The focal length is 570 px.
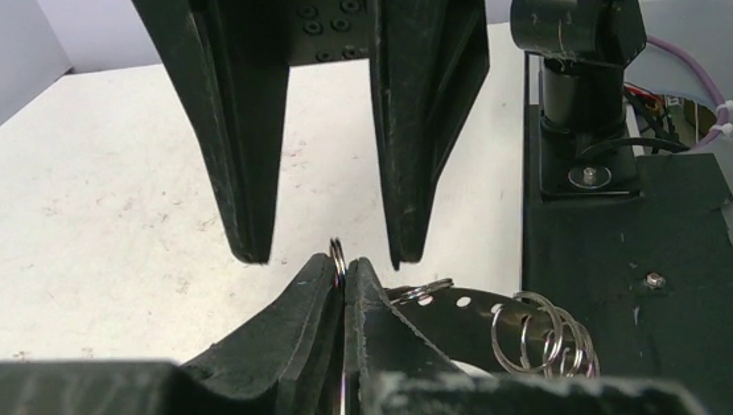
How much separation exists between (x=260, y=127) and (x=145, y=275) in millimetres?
334

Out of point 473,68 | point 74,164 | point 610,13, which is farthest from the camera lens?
point 74,164

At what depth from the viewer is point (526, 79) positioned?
57.4 cm

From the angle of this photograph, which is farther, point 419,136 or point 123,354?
point 123,354

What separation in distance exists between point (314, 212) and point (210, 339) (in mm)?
138

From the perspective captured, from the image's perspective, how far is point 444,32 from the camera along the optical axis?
0.538 ft

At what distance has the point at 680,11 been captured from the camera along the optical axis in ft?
2.045

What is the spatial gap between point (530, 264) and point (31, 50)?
84.2cm

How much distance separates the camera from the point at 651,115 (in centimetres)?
49.0

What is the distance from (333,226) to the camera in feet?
1.513

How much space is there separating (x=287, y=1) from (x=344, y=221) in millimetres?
297

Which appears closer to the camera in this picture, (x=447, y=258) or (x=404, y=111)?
(x=404, y=111)

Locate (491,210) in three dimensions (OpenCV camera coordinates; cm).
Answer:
(9.6, 0.2, 43.7)

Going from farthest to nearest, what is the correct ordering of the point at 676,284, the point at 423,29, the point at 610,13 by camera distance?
1. the point at 610,13
2. the point at 676,284
3. the point at 423,29

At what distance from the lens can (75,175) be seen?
626 mm

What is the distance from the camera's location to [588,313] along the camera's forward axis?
346 millimetres

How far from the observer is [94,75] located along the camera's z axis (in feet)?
2.826

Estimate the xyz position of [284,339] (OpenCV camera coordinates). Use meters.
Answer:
(-0.013, 0.020, 0.089)

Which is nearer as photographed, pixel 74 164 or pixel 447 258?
pixel 447 258

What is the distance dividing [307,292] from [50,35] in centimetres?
98.1

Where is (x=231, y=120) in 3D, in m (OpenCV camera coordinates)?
(-0.037, -0.024, 0.158)

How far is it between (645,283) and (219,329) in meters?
0.282

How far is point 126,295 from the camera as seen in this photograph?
0.449 m
